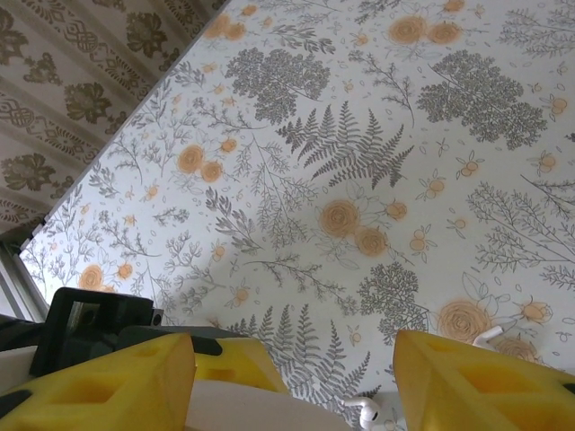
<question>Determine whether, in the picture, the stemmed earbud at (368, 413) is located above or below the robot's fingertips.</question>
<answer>In the picture, the stemmed earbud at (368, 413) is below the robot's fingertips.</answer>
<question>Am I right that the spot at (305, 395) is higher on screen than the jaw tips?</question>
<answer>No.</answer>
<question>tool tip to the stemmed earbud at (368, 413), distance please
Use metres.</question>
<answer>About 0.239 m from the stemmed earbud at (368, 413).</answer>
